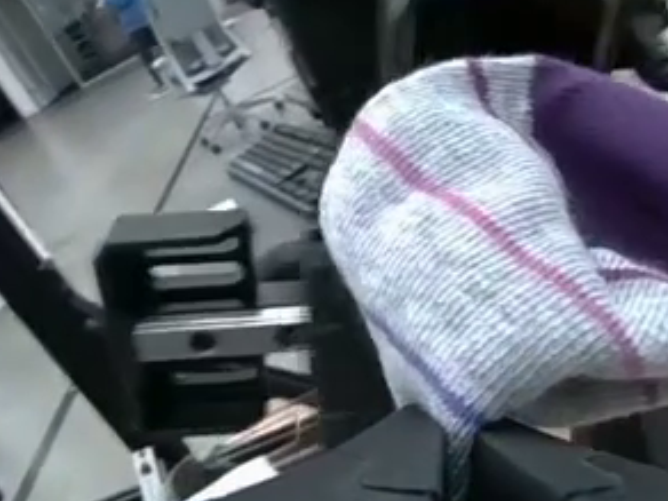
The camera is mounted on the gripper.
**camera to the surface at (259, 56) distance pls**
roughly 528.9cm

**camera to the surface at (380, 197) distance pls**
roughly 10.9cm

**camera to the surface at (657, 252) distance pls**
roughly 11.0cm

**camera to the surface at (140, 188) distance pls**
roughly 480.9cm

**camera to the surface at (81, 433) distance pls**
roughly 292.2cm

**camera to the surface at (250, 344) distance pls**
roughly 18.6cm

